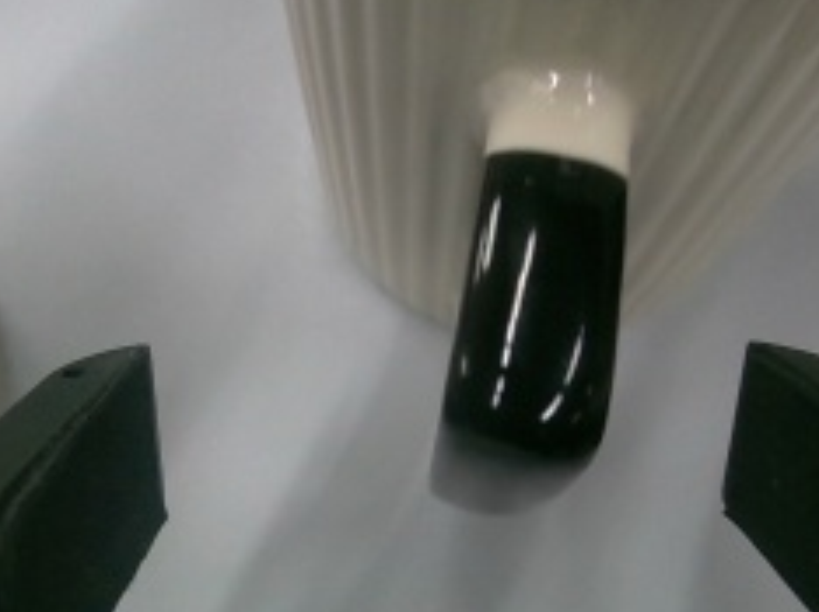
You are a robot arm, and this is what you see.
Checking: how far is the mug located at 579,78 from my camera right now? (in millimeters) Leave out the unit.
74

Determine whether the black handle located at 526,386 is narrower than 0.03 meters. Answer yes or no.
yes

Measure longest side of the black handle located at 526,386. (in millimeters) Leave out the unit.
27

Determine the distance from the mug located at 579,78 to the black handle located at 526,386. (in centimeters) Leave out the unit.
3.2

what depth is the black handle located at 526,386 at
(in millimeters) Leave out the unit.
66

